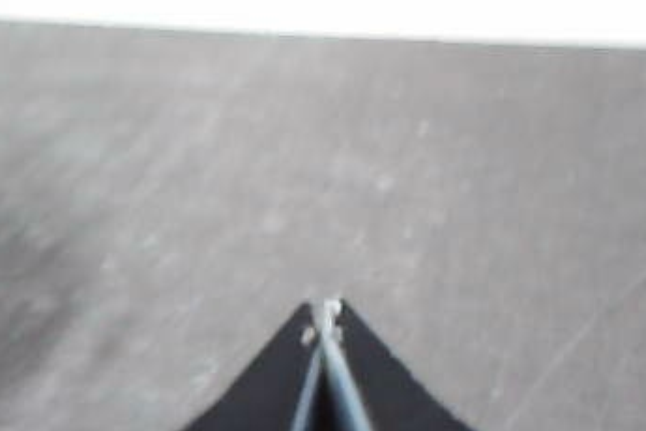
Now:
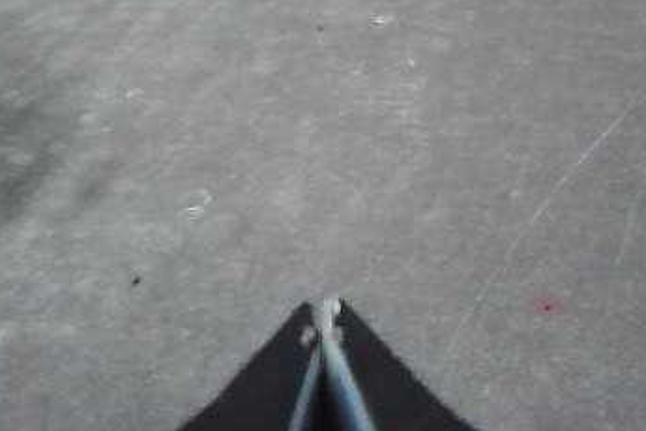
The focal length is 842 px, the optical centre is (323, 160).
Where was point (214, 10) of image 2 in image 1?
[228, 155]
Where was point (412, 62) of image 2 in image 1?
[409, 234]
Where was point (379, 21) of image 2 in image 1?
[380, 184]
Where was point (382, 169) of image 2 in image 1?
hidden
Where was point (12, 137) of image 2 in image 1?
[36, 281]
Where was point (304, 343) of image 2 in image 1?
on the gripper
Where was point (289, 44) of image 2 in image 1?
[296, 201]
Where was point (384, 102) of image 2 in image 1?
[382, 276]
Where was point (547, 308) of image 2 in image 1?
out of view
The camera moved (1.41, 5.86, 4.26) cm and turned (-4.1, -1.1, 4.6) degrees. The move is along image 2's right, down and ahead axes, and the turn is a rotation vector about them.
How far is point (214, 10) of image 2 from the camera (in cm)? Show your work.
Match in image 1: (228, 155)
Lens distortion: small
Corrected for the turn = (228, 155) rotated by (4.1, 1.1, -4.6) degrees = (242, 102)
Shift in y = 102 - 10 = 92 px
Pixels from centre = 102 - 160 = -58 px
Depth = (focal length × move down - pixels from centre × move ahead) / shift = (842 × 5.86 - (-58) × 4.26) / 92 = (4934.12 - (-247.08)) / 92 = 5181.2 / 92 = 56.3 cm
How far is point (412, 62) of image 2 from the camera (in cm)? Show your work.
Match in image 1: (409, 234)
Lens distortion: small
Corrected for the turn = (409, 234) rotated by (4.1, 1.1, -4.6) degrees = (428, 166)
Shift in y = 166 - 62 = 104 px
Pixels from centre = 166 - 160 = 6 px
Depth = (focal length × move down - pixels from centre × move ahead) / shift = (842 × 5.86 - 6 × 4.26) / 104 = (4934.12 - 25.56) / 104 = 4908.56 / 104 = 47.2 cm
